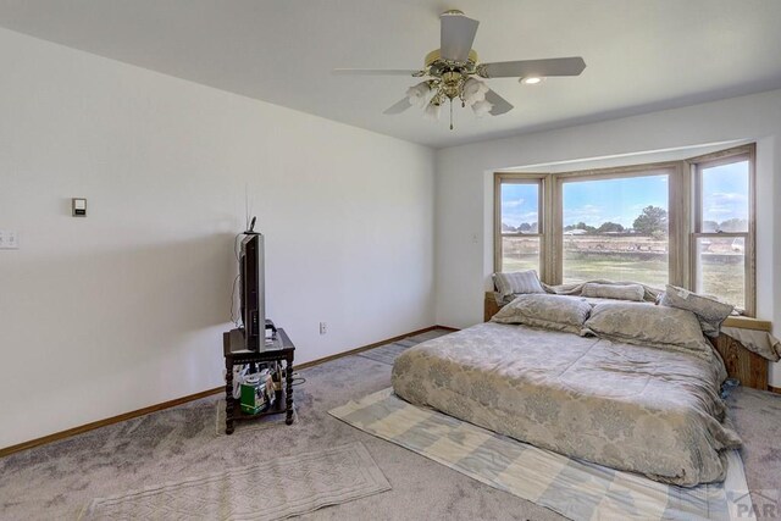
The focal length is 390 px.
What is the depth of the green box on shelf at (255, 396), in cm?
266.2
